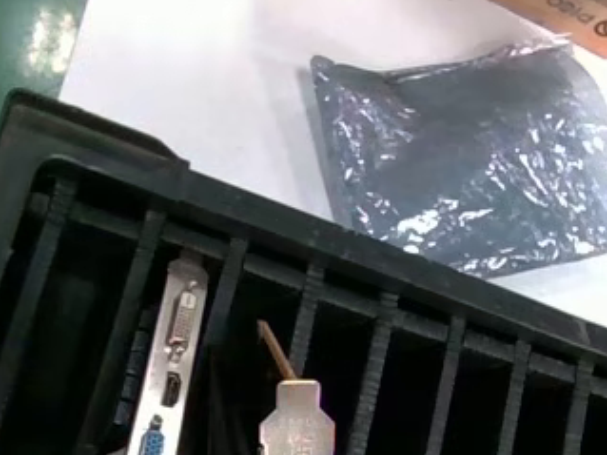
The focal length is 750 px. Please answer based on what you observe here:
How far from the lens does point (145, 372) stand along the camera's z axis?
0.949ft

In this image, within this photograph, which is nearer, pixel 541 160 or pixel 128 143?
pixel 128 143

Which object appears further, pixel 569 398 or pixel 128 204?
pixel 569 398

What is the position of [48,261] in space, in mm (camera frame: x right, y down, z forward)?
(-105, 14, 302)

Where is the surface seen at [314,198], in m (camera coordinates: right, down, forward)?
(0.007, -0.019, 0.516)

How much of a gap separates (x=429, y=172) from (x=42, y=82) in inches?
32.69

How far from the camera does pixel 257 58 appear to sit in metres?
0.522

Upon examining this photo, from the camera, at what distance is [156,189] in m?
0.299

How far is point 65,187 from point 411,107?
0.292m

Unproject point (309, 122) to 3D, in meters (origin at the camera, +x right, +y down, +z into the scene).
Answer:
(0.003, -0.071, 0.526)

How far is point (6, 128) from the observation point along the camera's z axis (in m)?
0.282

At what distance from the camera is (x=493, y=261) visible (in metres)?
0.519

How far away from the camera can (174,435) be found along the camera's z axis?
11.03 inches

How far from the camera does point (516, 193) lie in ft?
1.752

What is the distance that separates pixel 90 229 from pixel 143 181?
0.039 m

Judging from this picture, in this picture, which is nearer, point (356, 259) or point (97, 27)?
point (356, 259)

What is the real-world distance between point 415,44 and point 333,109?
0.356ft

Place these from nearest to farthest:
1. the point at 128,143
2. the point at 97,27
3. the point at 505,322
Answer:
the point at 128,143 → the point at 505,322 → the point at 97,27

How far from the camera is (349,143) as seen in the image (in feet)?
1.654

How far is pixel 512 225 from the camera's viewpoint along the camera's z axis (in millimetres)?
529

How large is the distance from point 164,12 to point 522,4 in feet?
0.903

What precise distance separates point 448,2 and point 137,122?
0.858ft

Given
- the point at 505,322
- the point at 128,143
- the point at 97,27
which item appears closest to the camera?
the point at 128,143
